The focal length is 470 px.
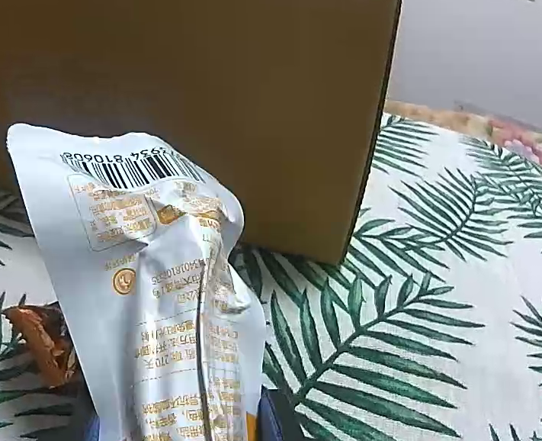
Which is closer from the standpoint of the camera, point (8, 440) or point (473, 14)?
point (8, 440)

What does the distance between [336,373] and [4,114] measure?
19.6 centimetres

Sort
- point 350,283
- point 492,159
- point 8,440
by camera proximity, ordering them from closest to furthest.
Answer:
1. point 8,440
2. point 350,283
3. point 492,159

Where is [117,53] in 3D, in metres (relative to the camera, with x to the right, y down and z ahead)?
(-0.059, -0.069, 0.174)

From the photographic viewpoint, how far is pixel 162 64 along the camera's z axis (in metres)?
0.174

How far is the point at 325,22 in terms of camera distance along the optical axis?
15.4 centimetres

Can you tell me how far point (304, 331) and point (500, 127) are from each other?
1209mm

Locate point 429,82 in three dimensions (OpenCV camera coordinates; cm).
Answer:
(70.8, -61.0, 191.8)

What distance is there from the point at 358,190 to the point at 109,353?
12.5 centimetres

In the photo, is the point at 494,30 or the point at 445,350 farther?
the point at 494,30

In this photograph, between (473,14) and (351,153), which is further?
(473,14)

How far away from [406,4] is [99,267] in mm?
1988

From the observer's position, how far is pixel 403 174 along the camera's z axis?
30.6 cm

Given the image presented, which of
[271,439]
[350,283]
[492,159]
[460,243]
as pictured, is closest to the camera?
[271,439]

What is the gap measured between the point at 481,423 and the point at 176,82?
0.176 meters

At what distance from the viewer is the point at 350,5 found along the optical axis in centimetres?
14.9

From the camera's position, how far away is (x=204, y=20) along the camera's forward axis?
0.161 m

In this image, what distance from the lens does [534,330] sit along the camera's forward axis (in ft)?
0.652

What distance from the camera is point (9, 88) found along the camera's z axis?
19.4cm

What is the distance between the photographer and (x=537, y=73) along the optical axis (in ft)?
5.725

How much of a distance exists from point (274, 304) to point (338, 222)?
1.75 inches

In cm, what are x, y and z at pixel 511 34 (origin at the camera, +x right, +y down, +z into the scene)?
(104.2, -79.7, 169.3)

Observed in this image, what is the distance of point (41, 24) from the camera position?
0.170 metres
